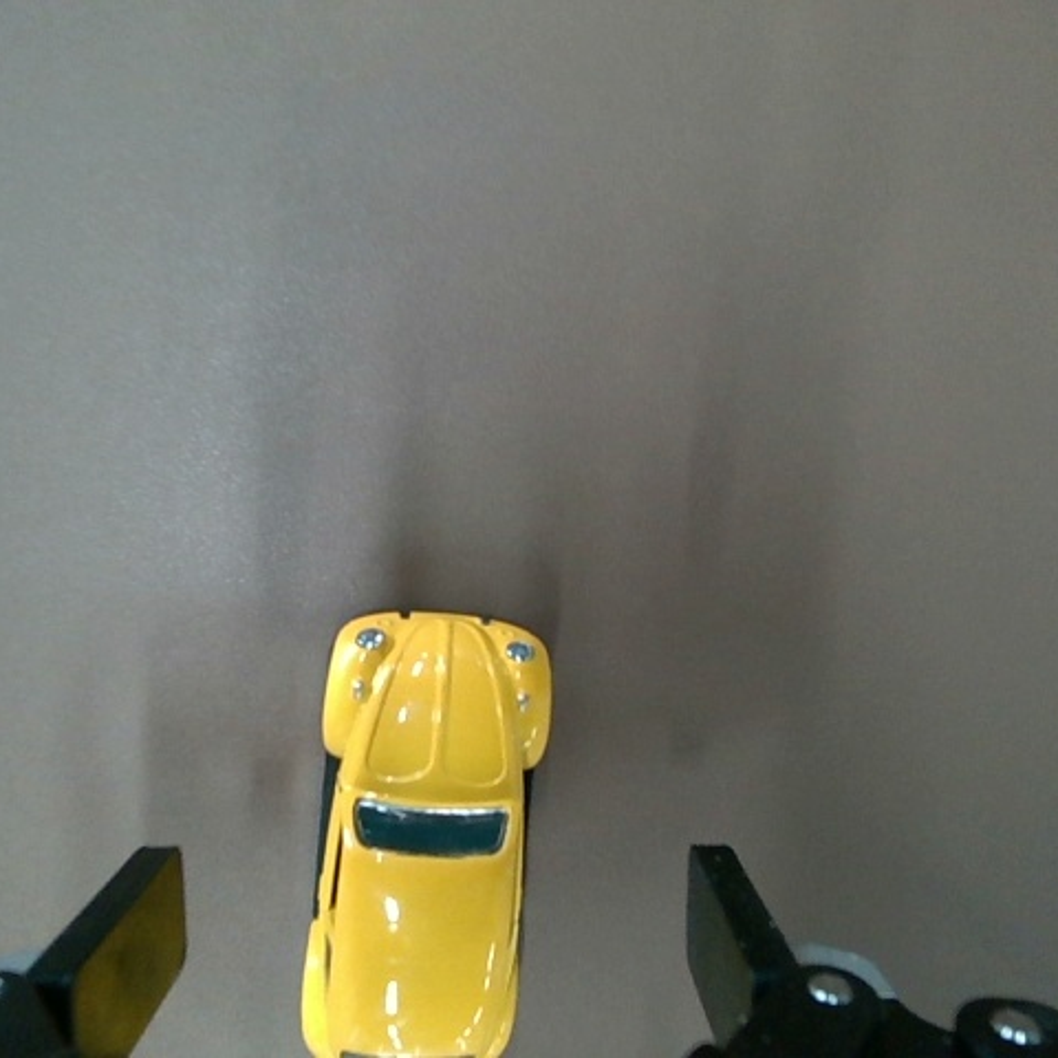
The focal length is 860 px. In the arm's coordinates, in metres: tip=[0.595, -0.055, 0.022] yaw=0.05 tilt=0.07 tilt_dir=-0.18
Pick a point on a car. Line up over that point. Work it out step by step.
Car: at (419, 849)
Going straight down, the gripper lands at: (438, 861)
Error right in the image ≈ -0.004 m
Error up in the image ≈ 0.004 m
Image right, in the arm's axes = (cos(yaw), sin(yaw)) = (cos(0.05), sin(0.05)) = (0.999, 0.050)
Image up, in the arm's axes = (-sin(yaw), cos(yaw)) = (-0.050, 0.999)
Move = error right × image right + error up × image up = -0.004 × (0.999, 0.050) + 0.004 × (-0.050, 0.999) = (-0.004, 0.004) m
Goal = tip + move = (0.595, -0.055) + (-0.004, 0.004) = (0.591, -0.051) m
Length of the move = √((-0.004)² + 0.004²) = 0.006 m
Already lined up (within 0.02 m)? 0.006 < 0.02, so yes
